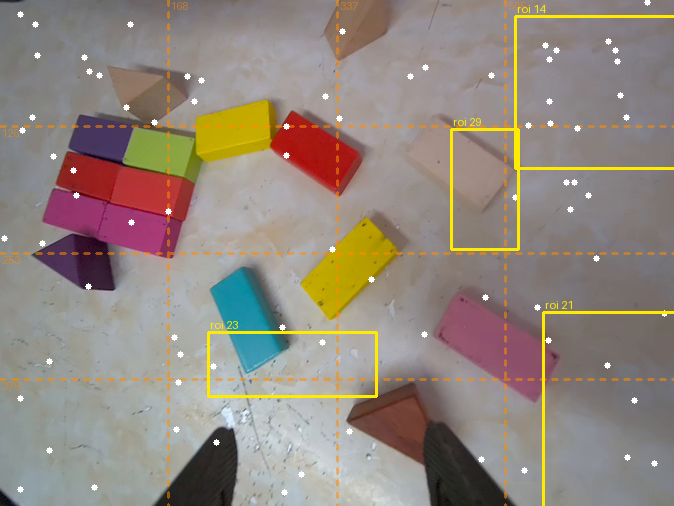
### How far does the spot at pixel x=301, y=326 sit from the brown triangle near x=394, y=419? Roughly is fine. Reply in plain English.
Measured in 3D, the distance from the brown triangle near x=394, y=419 to the spot at pixel x=301, y=326 is 82 mm.

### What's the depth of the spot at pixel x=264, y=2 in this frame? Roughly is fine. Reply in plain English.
From where the picture was taken, the spot at pixel x=264, y=2 is about 278 mm away.

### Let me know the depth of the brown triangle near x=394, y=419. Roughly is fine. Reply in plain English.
The photo places the brown triangle near x=394, y=419 at a depth of 183 mm.

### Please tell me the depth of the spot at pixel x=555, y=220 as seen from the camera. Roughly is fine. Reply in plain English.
From where the picture was taken, the spot at pixel x=555, y=220 is about 212 mm away.

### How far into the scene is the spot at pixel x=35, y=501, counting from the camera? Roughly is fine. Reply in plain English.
The spot at pixel x=35, y=501 has a depth from the camera of 249 mm.

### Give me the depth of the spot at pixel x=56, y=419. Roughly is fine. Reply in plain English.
Measured from the camera, the spot at pixel x=56, y=419 is 257 mm away.

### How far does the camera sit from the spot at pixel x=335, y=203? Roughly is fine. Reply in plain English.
The spot at pixel x=335, y=203 sits 239 mm from the camera.

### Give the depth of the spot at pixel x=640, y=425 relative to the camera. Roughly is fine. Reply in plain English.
Along the camera's viewing axis, the spot at pixel x=640, y=425 is 188 mm out.

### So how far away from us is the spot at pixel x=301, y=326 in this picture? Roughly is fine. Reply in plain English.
The camera sees the spot at pixel x=301, y=326 at a depth of 229 mm.

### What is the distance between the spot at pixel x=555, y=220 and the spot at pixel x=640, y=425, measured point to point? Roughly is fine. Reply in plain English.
Going straight from the spot at pixel x=555, y=220 to the spot at pixel x=640, y=425 covers 116 mm.

